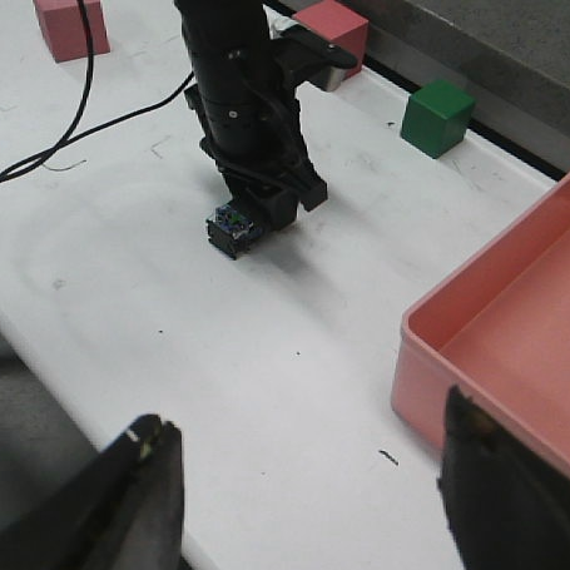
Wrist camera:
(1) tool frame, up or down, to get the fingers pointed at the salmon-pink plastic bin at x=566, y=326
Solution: down
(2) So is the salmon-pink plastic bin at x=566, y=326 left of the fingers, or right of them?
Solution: right
